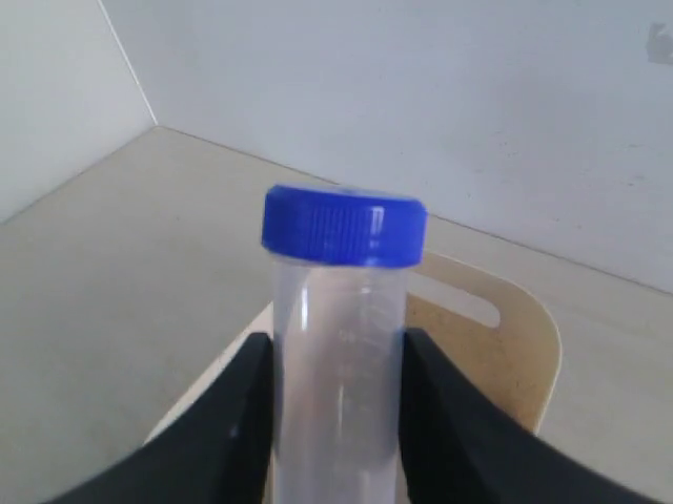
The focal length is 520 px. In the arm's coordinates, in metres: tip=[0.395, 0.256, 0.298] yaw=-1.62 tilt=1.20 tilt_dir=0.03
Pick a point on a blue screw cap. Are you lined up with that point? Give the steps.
Blue screw cap: pixel (343, 227)
Spot straight below the gripper: (332, 368)
Offset right in the picture: about 0.010 m
Offset up in the picture: about 0.003 m
Picture right, in the arm's axes = (cos(yaw), sin(yaw)) = (cos(-1.62), sin(-1.62)) = (-0.049, -0.999)
Picture up, in the arm's axes = (-sin(yaw), cos(yaw)) = (0.999, -0.049)
Move = offset right * picture right + offset up * picture up = 0.010 * (-0.049, -0.999) + 0.003 * (0.999, -0.049) = (0.003, -0.010) m
New position = tip + move = (0.395, 0.256) + (0.003, -0.010) = (0.398, 0.246) m
Distance to move = sqrt(0.003^2 + (-0.010)^2) = 0.010 m
Lined up (within 0.02 m)? 0.010 < 0.02, so yes
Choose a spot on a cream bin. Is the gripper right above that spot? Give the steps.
Cream bin: pixel (495, 357)
Spot straight below the gripper: (332, 368)
Offset right in the picture: about 0.075 m
Offset up in the picture: about 0.157 m
Picture right, in the arm's axes = (cos(yaw), sin(yaw)) = (cos(-1.62), sin(-1.62)) = (-0.049, -0.999)
Picture up, in the arm's axes = (-sin(yaw), cos(yaw)) = (0.999, -0.049)
Move = offset right * picture right + offset up * picture up = 0.075 * (-0.049, -0.999) + 0.157 * (0.999, -0.049) = (0.153, -0.083) m
New position = tip + move = (0.395, 0.256) + (0.153, -0.083) = (0.548, 0.173) m
Distance to move = sqrt(0.153^2 + (-0.083)^2) = 0.174 m
Lined up (within 0.02 m)? 0.174 >= 0.02, so no
